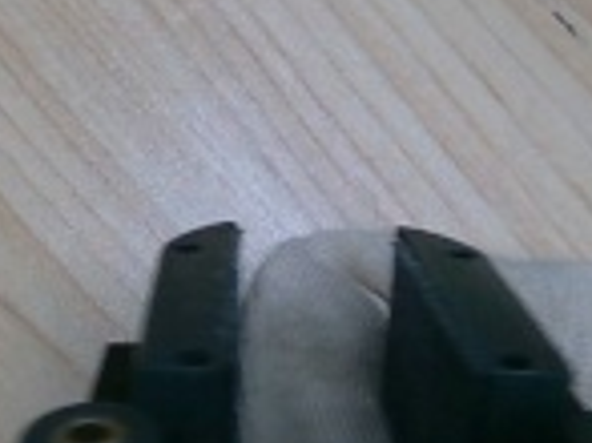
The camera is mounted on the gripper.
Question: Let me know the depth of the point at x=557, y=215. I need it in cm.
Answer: Looks like 13.3 cm.

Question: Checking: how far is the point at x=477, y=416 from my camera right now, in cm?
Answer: 7.0 cm from the camera.

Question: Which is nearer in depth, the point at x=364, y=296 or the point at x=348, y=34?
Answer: The point at x=364, y=296 sits closer.

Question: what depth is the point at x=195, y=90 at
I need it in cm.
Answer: It's about 13.2 cm away.

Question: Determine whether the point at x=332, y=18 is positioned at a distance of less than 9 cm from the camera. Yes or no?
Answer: No.

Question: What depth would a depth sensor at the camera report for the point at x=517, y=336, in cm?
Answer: The depth is 7.6 cm.

